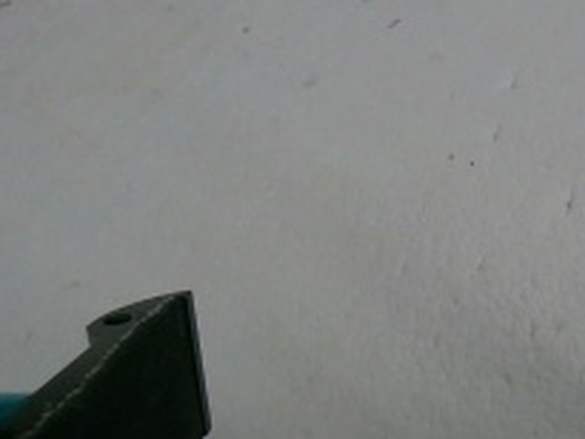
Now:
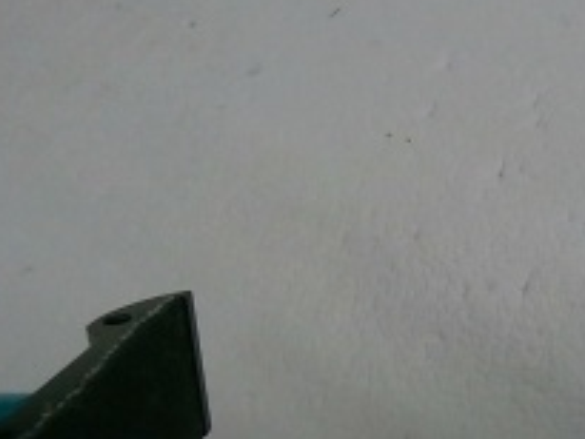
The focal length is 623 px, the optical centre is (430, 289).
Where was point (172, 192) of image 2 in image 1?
[224, 209]
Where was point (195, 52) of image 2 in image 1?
[249, 60]
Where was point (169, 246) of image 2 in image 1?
[221, 267]
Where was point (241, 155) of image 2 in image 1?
[296, 172]
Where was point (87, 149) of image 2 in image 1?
[136, 159]
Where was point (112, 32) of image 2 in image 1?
[164, 36]
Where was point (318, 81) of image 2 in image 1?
[377, 96]
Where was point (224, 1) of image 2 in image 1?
[279, 7]
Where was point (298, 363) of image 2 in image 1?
[355, 400]
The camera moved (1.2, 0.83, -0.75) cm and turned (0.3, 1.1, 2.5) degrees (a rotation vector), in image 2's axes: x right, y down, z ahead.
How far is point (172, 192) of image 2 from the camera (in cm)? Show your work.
Match in image 1: (224, 209)
Lens distortion: small
With the camera's turn undone = (224, 209) rotated by (-0.3, -1.1, -2.5) degrees = (208, 221)
Disparity in x = 208 − 172 = 36 px
Pixels from centre = 208 − 430 = -222 px
Depth = (focal length × move right − pixels from centre × move ahead) / disparity = (623 × 1.2 − (-222) × (-0.75)) / 36 = (747.6 − 166.5) / 36 = 581.1 / 36 = 16.1 cm
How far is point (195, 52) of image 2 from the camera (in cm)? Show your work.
Match in image 1: (249, 60)
Lens distortion: small
With the camera's turn undone = (249, 60) rotated by (-0.3, -1.1, -2.5) degrees = (226, 71)
Disparity in x = 226 − 195 = 31 px
Pixels from centre = 226 − 430 = -204 px
Depth = (focal length × move right − pixels from centre × move ahead) / disparity = (623 × 1.2 − (-204) × (-0.75)) / 31 = (747.6 − 153) / 31 = 594.6 / 31 = 19.2 cm
